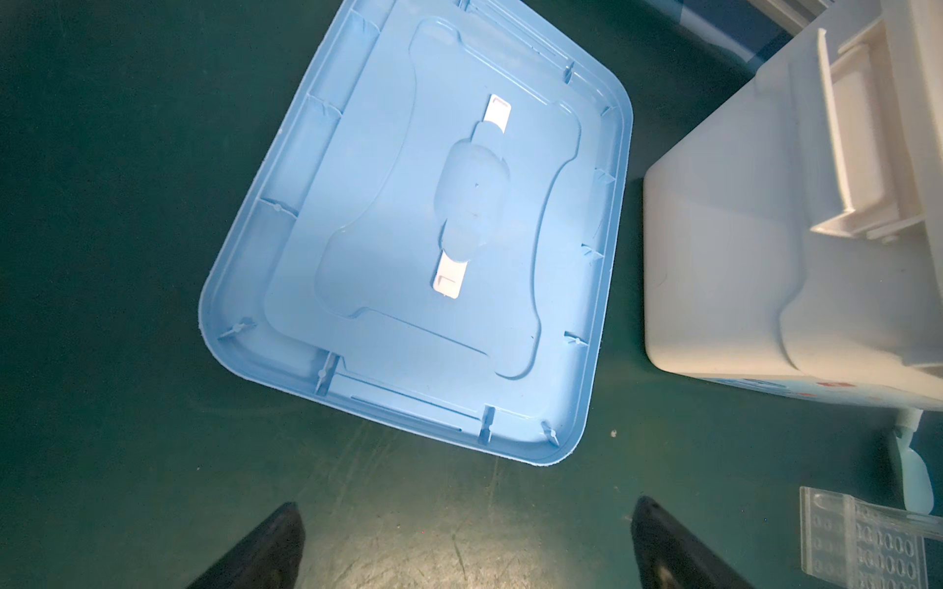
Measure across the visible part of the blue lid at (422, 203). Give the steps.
True size ≈ 25.3 cm
Edges: (266, 157), (612, 259)
Size in the image = √((612 - 266)² + (259 - 157)²) = 361 px
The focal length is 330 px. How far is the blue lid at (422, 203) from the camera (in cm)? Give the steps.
Distance from the camera = focal length × true size / size in the image = 330 × 25.3 / 361 = 23.1 cm
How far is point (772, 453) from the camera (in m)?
0.324
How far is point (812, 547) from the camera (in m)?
0.313
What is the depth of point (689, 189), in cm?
25.6
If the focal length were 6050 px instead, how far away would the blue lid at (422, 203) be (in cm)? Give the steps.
Distance from the camera = focal length × true size / size in the image = 6050 × 25.3 / 361 = 424.0 cm
